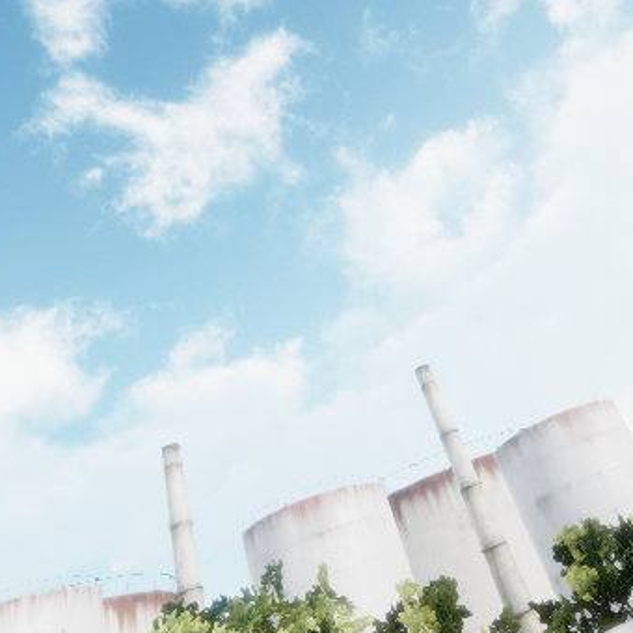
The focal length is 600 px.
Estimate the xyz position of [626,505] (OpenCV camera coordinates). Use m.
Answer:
(26.53, 15.60, 52.03)

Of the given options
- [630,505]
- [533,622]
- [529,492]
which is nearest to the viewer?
[533,622]

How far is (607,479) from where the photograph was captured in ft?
174

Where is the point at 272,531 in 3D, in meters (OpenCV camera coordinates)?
(-3.09, 16.78, 52.76)

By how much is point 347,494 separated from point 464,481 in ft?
33.5

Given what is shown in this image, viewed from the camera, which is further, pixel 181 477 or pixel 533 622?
pixel 181 477

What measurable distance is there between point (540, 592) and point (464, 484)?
39.9 metres

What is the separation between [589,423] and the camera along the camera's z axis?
181ft

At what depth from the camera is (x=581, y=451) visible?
54.3 meters

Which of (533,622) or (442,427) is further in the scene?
(442,427)

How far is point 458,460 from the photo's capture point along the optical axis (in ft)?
179

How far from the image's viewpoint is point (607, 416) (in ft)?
184

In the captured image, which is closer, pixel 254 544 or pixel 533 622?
pixel 533 622

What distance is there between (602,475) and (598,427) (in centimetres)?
425

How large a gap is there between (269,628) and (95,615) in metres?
35.5

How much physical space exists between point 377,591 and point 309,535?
6473 millimetres

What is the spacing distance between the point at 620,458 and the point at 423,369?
18.9 m

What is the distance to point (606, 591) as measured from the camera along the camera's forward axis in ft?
80.3

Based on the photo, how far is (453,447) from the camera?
55.2m

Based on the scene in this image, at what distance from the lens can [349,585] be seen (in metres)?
49.7

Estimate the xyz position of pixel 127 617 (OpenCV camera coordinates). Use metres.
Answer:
(-24.34, 38.79, 90.97)

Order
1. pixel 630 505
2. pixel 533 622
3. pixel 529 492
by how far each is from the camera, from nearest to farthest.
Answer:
pixel 533 622, pixel 630 505, pixel 529 492

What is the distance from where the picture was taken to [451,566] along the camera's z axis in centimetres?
8622
